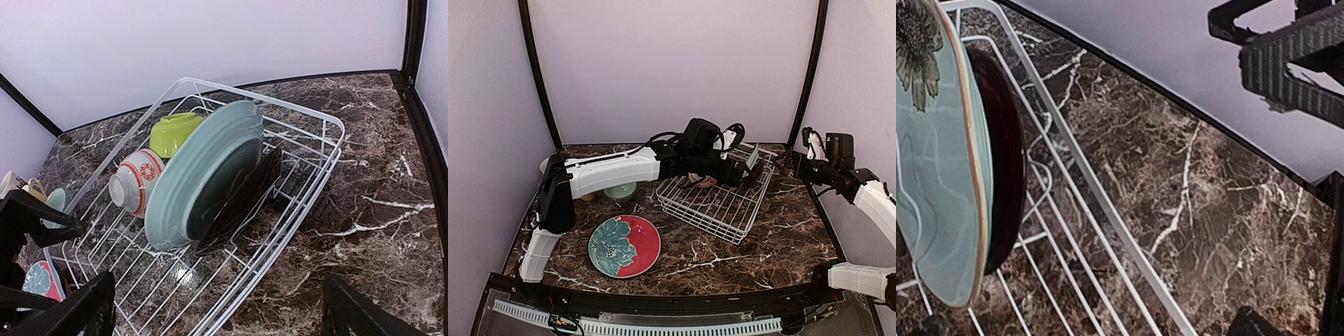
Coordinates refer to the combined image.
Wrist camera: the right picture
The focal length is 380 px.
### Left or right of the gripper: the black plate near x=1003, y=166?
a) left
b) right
a)

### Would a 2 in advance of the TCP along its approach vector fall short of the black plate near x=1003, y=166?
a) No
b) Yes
b)

